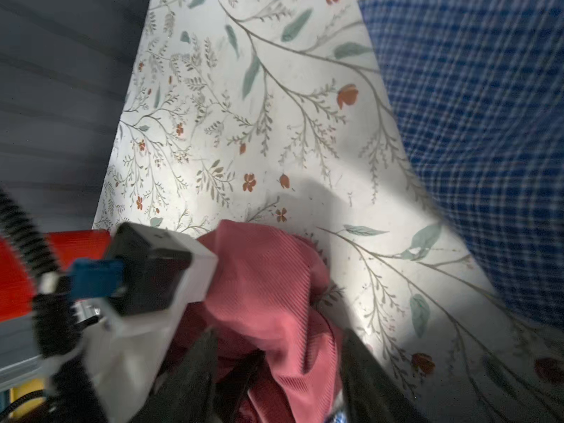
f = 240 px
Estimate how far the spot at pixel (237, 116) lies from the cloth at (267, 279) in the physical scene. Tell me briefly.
~155 millimeters
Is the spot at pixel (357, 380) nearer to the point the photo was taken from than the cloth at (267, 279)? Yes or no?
yes
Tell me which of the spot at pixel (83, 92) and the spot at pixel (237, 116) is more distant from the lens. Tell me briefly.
The spot at pixel (83, 92).
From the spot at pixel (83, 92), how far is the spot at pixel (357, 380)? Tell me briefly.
~476 millimeters
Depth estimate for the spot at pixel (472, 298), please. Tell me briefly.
Depth: 128 millimeters.
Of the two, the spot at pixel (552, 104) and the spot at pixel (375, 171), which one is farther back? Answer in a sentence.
That would be the spot at pixel (375, 171).
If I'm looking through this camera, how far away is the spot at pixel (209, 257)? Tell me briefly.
126 millimeters from the camera.
